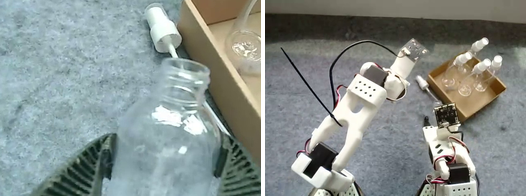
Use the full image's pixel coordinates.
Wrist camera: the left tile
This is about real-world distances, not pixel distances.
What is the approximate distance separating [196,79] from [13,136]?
13.8 centimetres

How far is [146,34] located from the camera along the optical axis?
0.242 metres

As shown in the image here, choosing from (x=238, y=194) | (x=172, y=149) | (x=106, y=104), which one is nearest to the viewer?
(x=238, y=194)

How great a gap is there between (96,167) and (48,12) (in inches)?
7.20

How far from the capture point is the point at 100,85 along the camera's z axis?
8.47 inches

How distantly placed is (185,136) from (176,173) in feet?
0.049

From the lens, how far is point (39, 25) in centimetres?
23.9

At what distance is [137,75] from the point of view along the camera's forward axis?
221 mm

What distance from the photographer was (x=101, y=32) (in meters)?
0.239

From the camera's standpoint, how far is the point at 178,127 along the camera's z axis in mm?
110

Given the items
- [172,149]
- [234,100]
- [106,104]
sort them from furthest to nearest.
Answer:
1. [106,104]
2. [234,100]
3. [172,149]

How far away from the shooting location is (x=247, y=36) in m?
0.242

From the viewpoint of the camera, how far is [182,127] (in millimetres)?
110

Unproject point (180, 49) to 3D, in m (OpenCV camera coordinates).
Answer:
(0.042, -0.041, 0.233)

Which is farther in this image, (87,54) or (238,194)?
(87,54)

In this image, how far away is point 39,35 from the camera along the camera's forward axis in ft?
0.768

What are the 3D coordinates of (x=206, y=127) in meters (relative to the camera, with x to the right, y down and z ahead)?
(0.030, 0.012, 0.111)

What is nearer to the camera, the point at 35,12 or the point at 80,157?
the point at 80,157

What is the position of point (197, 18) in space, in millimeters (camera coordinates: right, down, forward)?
(48, -58, 200)

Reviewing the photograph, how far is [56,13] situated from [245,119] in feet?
0.582

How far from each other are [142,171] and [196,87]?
0.040 metres

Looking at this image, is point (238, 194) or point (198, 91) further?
point (198, 91)

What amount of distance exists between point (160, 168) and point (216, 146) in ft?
0.080
